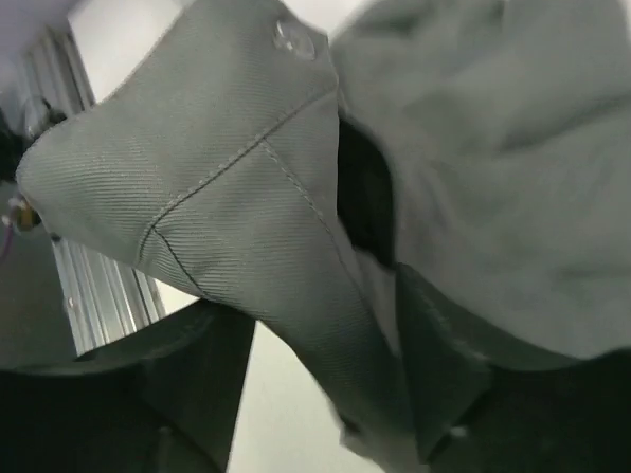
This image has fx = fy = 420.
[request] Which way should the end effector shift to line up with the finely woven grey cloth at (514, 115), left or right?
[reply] Right.
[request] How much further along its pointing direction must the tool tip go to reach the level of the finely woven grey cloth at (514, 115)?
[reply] Approximately 16.4 centimetres.
